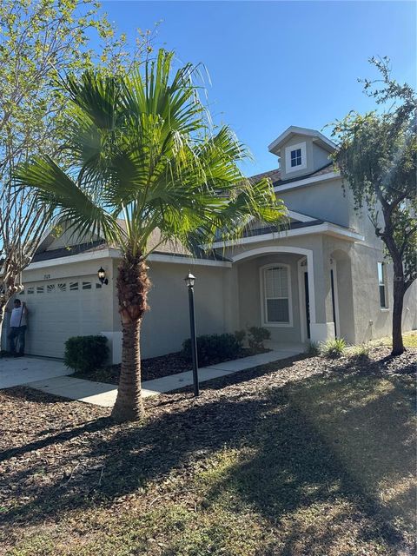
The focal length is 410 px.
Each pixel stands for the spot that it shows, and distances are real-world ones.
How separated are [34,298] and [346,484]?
487 inches

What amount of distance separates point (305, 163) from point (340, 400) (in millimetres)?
10468

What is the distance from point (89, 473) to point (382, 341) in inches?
471

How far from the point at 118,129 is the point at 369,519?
196 inches

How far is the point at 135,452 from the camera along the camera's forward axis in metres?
5.01

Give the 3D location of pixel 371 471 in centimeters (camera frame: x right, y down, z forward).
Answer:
(173, 205, 434)

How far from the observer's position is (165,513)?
143 inches

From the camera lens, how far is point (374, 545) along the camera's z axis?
314 centimetres

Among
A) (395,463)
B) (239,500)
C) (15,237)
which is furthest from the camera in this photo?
(15,237)

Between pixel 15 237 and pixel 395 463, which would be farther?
pixel 15 237

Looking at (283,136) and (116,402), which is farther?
(283,136)

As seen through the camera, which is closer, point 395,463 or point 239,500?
point 239,500

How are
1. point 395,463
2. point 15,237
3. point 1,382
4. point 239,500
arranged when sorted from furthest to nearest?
point 1,382 > point 15,237 > point 395,463 > point 239,500

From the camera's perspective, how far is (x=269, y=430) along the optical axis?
5586mm

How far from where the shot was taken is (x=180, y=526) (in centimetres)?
341

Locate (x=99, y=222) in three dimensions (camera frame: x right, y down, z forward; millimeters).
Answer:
(-1559, -789, 5848)

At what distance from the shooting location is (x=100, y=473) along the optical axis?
4.52 metres

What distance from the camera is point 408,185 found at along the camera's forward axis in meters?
9.72

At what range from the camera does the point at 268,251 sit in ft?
42.7

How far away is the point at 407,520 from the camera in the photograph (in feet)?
11.3

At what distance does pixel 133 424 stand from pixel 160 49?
5196 millimetres

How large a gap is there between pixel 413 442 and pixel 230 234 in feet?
12.7

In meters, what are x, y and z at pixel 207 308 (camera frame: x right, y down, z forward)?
(-0.04, 1.03, 13.61)
